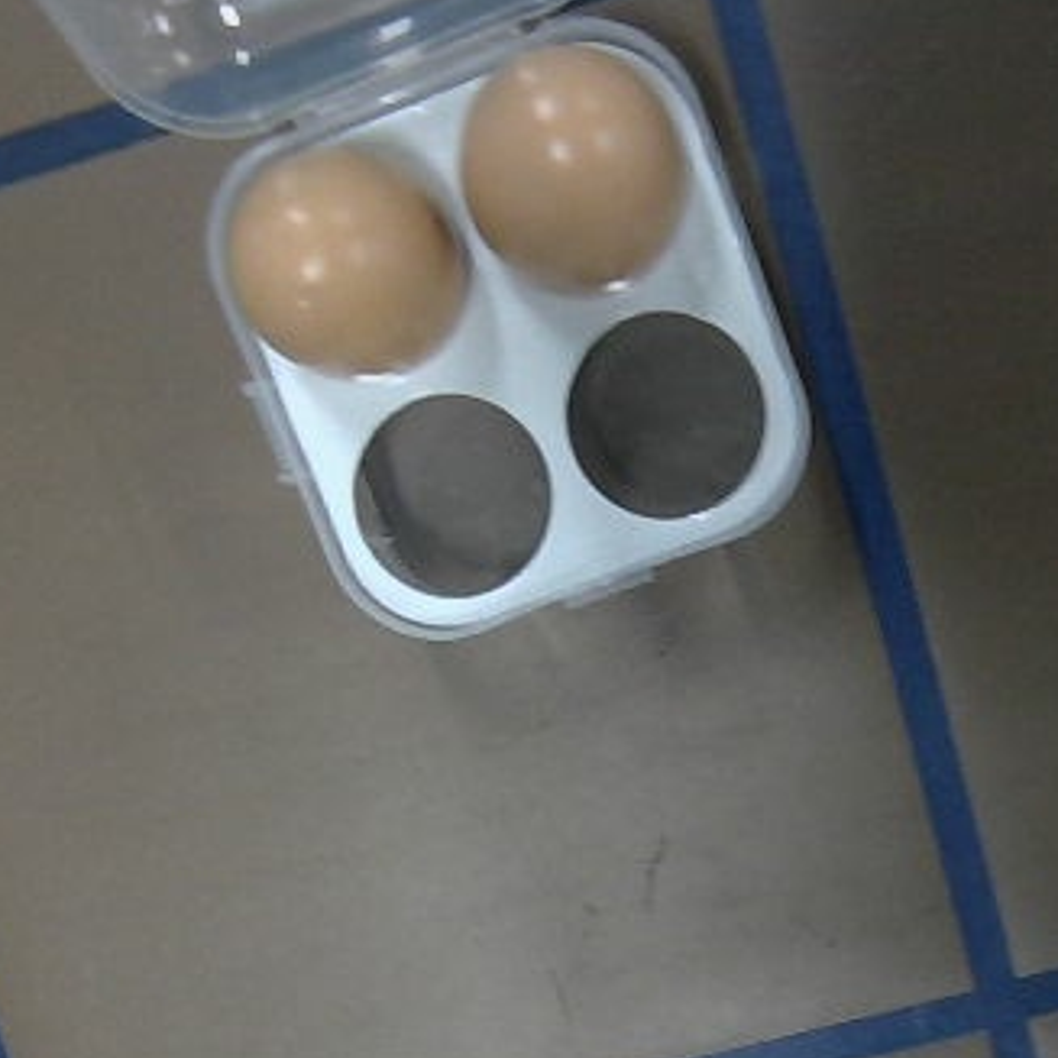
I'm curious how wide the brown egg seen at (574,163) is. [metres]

I'd estimate 0.039m.

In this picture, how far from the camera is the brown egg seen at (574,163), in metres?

Looks like 0.261m.

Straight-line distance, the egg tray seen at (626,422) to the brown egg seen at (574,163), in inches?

Around 2.6in.

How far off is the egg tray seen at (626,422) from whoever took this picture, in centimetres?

Approximately 31.8cm.

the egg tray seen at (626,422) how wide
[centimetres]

It's about 10.0cm across.

